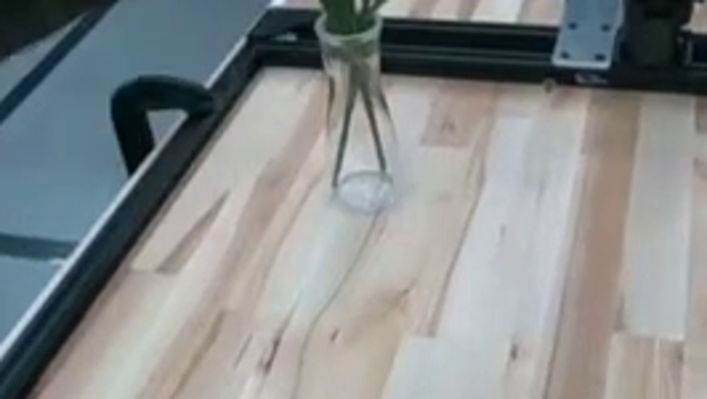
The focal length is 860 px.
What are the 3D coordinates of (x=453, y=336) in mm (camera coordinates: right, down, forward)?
(65, 91, 560)

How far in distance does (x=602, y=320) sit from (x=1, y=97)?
2.502m

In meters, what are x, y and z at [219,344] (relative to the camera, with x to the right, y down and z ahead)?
(-0.091, 0.098, 0.575)

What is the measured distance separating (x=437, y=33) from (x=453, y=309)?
36.5cm

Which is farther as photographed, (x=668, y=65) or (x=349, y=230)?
(x=668, y=65)

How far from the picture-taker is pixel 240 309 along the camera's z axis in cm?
59.9

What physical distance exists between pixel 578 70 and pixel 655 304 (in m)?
0.280

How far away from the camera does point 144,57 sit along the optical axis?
9.226 ft

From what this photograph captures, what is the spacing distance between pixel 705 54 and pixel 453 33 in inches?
9.10

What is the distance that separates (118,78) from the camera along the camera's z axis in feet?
8.898

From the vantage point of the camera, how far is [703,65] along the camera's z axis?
76.5 centimetres

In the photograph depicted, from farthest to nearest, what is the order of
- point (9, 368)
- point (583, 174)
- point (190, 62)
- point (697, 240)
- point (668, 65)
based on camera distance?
point (190, 62)
point (668, 65)
point (583, 174)
point (697, 240)
point (9, 368)

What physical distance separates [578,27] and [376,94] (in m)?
0.280

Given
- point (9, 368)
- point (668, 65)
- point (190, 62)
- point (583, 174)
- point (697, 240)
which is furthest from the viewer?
point (190, 62)

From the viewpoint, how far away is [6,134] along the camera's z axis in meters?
2.518

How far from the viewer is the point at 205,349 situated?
1.874ft

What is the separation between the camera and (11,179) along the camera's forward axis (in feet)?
7.673

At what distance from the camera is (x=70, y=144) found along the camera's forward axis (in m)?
2.443

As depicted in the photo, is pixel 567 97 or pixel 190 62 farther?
pixel 190 62

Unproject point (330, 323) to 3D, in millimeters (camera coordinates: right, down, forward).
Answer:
(-15, 85, 581)

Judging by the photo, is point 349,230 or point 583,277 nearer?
point 583,277

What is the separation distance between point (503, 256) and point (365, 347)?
0.417 ft

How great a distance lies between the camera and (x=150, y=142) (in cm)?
81.0
